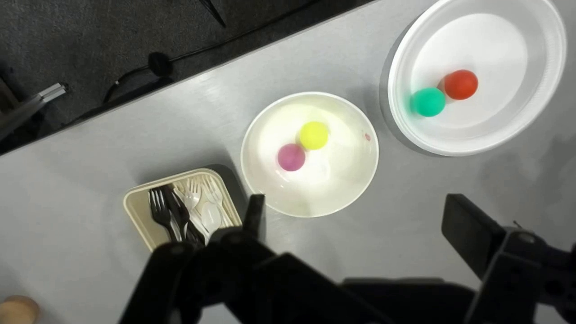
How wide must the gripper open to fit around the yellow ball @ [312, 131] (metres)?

0.038

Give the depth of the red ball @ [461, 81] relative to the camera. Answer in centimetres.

42.0

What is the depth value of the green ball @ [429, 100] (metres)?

0.427

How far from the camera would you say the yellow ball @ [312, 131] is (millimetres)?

441

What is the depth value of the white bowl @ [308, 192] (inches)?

19.1

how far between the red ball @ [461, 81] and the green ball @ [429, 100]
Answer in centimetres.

4.4

